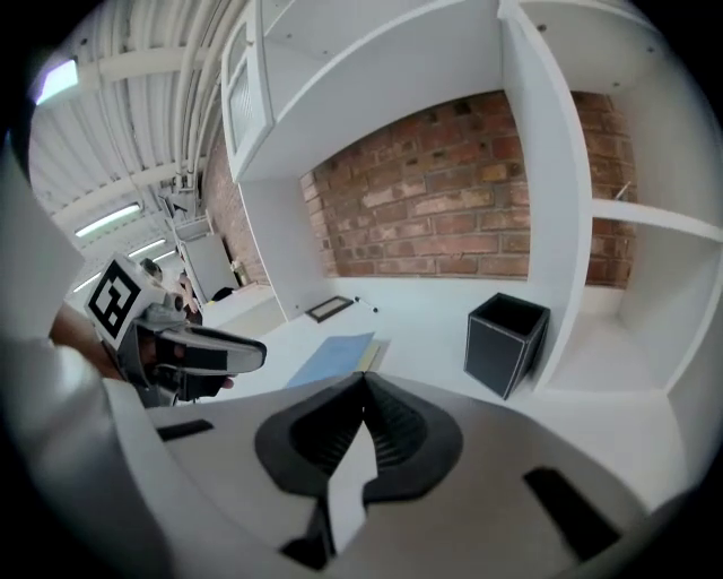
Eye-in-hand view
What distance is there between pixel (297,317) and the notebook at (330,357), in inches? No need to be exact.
12 inches
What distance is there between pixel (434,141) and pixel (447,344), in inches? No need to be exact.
20 inches
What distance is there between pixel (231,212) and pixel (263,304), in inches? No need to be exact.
49 inches
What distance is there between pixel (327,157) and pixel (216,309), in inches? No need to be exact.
57 inches
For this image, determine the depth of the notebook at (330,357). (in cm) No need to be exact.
37 centimetres
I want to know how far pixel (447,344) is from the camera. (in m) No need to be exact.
0.33 metres
